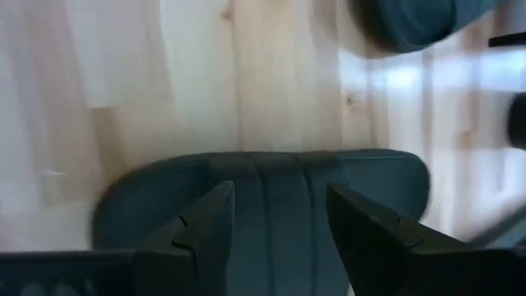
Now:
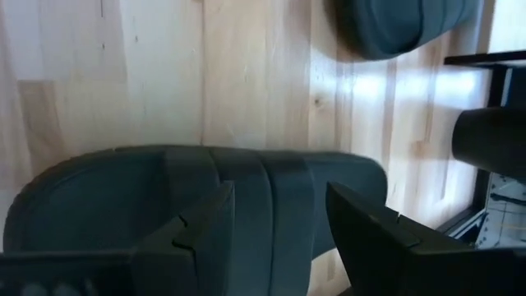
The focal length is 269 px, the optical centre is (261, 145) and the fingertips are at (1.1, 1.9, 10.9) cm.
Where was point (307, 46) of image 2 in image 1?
[335, 48]
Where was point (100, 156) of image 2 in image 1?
[158, 166]
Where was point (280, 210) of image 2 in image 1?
[318, 210]
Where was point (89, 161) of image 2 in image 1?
[150, 171]
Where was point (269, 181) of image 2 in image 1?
[306, 181]
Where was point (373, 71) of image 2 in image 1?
[407, 64]
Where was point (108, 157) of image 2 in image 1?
[165, 167]
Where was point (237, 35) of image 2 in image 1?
[266, 47]
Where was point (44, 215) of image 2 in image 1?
[118, 218]
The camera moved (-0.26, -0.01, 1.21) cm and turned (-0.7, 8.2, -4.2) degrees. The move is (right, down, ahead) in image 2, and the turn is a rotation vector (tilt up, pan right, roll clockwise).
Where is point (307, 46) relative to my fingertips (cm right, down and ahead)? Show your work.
Same point in image 1: (335, 48)
Lens distortion: small
Corrected for the turn = (335, 48) rotated by (0.7, -8.2, 4.2) degrees = (302, 51)
Disparity in x = 302 - 307 = -5 px, too small to triangulate
Depth ≈ 21.1 cm
Right of the camera = (x - centre x) × depth / focal length = (307 - 261) × 21.1 / 269 = 3.6 cm
Down from the camera = (y - centre y) × depth / focal length = (46 - 145) × 21.1 / 269 = -7.8 cm
Offset = (right, down, depth) - fingertips = (3.6, -7.8, 21.1) - (1.1, 1.9, 10.9) = (2.5, -9.7, 10.2) cm
If I closed now, would that point be between the fingertips? no
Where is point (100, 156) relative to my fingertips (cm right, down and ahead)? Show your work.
Same point in image 1: (158, 166)
Lens distortion: small
Corrected for the turn = (158, 166) rotated by (0.7, -8.2, 4.2) degrees = (110, 154)
Disparity in x = 110 - 100 = 10 px
Pixels from centre = 110 - 261 = -151 px
Depth = (focal length × move right - pixels from centre × move ahead) / disparity = (269 × (-0.26) - (-151) × 1.21) / 10 = (-69.94 - (-182.71)) / 10 = 112.77 / 10 = 11.3 cm
Right of the camera = (x - centre x) × depth / focal length = (100 - 261) × 11.3 / 269 = -6.8 cm
Down from the camera = (y - centre y) × depth / focal length = (156 - 145) × 11.3 / 269 = 0.5 cm
Offset = (right, down, depth) - fingertips = (-6.8, 0.5, 11.3) - (1.1, 1.9, 10.9) = (-7.9, -1.4, 0.4) cm
If I closed now, would that point be between the fingertips? no
